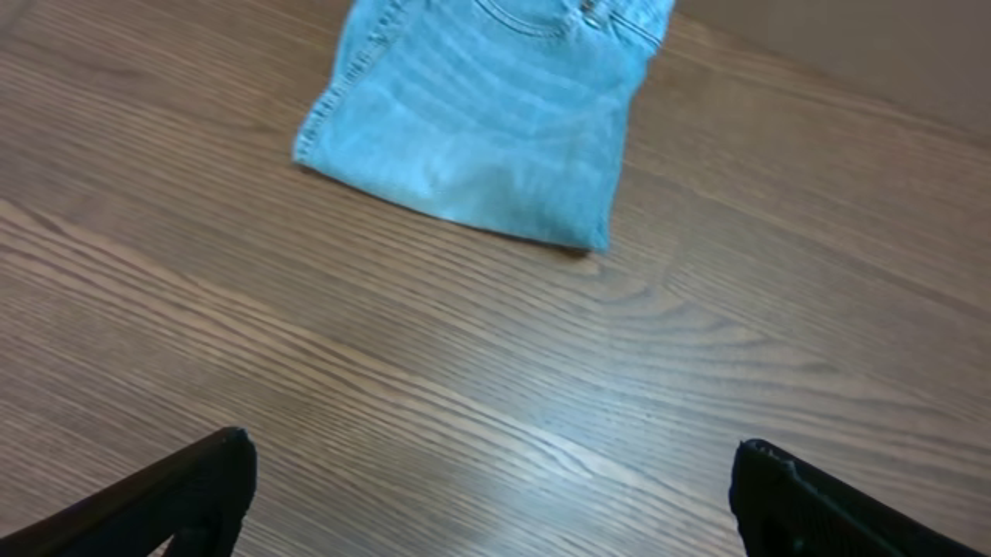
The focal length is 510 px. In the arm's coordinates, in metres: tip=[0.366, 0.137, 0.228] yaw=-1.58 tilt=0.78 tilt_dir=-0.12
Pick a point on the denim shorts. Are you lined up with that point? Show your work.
Denim shorts: pixel (466, 123)
Spot straight below the gripper: (453, 447)
Error right in the image ~ 0.000 m
Error up in the image ~ 0.219 m
Image right, in the arm's axes = (cos(yaw), sin(yaw)) = (cos(-1.58), sin(-1.58)) = (-0.009, -1.000)
Image up, in the arm's axes = (-sin(yaw), cos(yaw)) = (1.000, -0.009)
Move = error right * image right + error up * image up = 0.000 * (-0.009, -1.000) + 0.219 * (1.000, -0.009) = (0.219, -0.002) m
New position = tip + move = (0.366, 0.137) + (0.219, -0.002) = (0.585, 0.135) m
Distance to move = sqrt(0.219**2 + (-0.002)**2) = 0.219 m
Lined up (within 0.02 m)? 0.219 >= 0.02, so no
